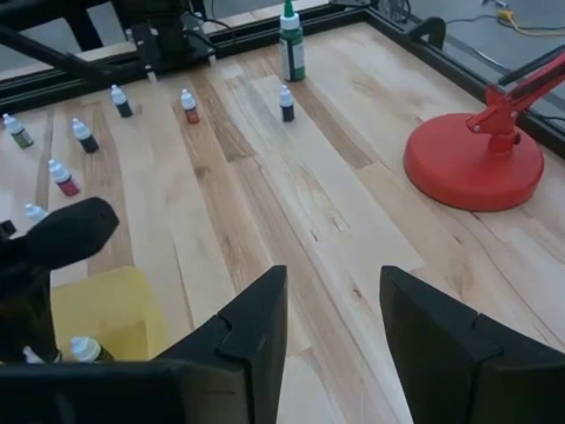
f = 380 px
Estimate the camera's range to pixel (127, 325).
350 mm.

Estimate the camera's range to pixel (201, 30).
703 mm.

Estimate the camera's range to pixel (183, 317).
349 mm.

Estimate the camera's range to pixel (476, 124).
389 mm.

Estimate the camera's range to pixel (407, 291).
86 mm.

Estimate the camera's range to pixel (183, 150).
520 mm.

